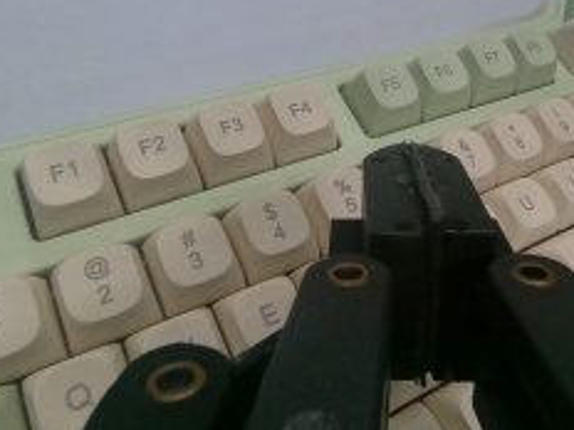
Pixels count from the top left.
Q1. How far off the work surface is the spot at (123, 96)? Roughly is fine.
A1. Roughly 0 mm

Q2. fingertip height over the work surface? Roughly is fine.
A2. Roughly 54 mm

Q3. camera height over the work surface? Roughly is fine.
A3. Roughly 142 mm

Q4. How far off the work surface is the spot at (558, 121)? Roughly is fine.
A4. Roughly 37 mm

